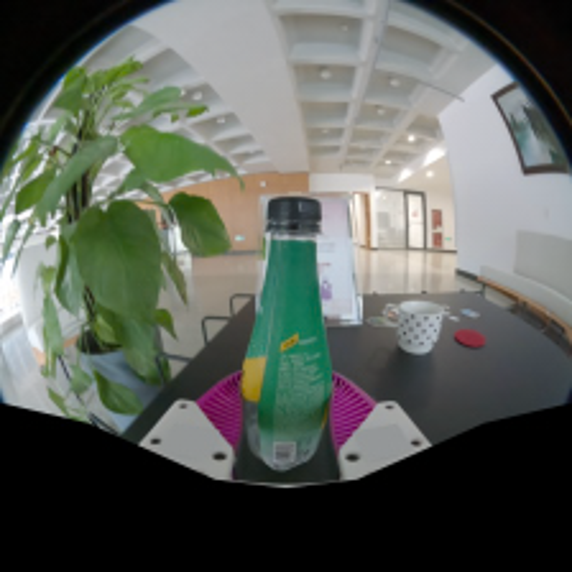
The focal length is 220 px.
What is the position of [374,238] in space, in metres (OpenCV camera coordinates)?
(3.092, -1.645, 7.347)

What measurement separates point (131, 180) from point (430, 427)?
0.807 meters

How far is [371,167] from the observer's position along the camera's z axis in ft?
20.560

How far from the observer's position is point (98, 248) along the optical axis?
26.3cm

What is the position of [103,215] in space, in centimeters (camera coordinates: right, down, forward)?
(-32.9, -12.5, 28.0)

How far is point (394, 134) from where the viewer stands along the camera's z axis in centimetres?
358.6

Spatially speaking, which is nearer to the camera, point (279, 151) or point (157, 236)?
point (157, 236)

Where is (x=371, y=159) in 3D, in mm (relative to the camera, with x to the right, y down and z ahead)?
(2561, -3784, 5589)

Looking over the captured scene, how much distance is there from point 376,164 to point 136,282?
745.6cm

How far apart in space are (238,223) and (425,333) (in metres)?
7.733

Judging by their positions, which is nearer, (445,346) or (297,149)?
(445,346)

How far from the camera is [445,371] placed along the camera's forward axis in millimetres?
277

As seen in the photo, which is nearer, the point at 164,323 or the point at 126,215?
the point at 126,215

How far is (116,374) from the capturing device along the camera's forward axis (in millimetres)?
385

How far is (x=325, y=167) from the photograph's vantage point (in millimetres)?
6556

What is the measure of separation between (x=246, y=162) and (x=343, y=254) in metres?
6.622

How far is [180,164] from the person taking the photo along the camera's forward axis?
0.283 meters

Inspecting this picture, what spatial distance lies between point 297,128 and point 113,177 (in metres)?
5.425

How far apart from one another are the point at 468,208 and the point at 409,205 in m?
5.471

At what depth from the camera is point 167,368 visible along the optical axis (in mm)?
460

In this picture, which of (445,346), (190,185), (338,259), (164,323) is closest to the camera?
(445,346)

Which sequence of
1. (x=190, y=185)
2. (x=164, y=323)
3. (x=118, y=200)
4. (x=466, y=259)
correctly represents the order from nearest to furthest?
(x=118, y=200) → (x=164, y=323) → (x=466, y=259) → (x=190, y=185)

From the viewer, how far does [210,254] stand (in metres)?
0.642
